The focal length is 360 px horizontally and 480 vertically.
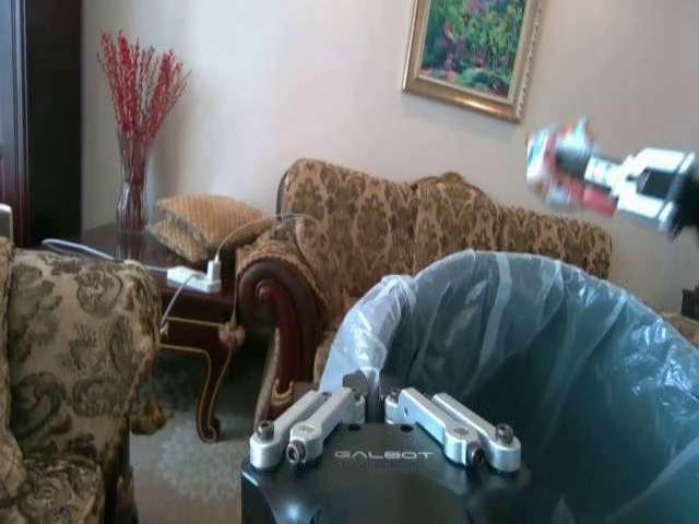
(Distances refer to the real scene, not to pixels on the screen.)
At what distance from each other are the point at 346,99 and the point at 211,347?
4.342ft

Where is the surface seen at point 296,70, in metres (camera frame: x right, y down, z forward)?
(-0.333, -0.836, 2.047)

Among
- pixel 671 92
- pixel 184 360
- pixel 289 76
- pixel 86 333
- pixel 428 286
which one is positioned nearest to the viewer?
pixel 428 286

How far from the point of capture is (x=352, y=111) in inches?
83.66

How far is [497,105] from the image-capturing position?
2.23 m

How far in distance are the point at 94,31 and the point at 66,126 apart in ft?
1.36

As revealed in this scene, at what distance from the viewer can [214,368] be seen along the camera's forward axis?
1394 mm

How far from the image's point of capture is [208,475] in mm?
1283

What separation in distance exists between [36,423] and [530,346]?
0.89 m

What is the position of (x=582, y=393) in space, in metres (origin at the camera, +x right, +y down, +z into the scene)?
(0.170, 0.072, 0.262)

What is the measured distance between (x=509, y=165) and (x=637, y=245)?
107.0cm

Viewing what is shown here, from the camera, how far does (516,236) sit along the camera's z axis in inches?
81.37

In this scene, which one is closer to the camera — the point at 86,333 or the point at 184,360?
the point at 86,333

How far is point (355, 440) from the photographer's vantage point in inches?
5.69

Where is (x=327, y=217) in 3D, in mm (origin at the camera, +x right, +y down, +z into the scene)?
(-143, -181, 1868)

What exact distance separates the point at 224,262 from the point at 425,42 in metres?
1.51

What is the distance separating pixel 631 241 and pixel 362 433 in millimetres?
3038

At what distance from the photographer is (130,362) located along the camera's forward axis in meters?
0.75

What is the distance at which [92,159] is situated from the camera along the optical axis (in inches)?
76.96

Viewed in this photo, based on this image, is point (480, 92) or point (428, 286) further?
point (480, 92)

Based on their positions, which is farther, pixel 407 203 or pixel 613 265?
pixel 613 265

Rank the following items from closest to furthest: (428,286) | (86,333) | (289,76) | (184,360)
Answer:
(428,286)
(86,333)
(184,360)
(289,76)

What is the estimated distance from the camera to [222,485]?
1257mm
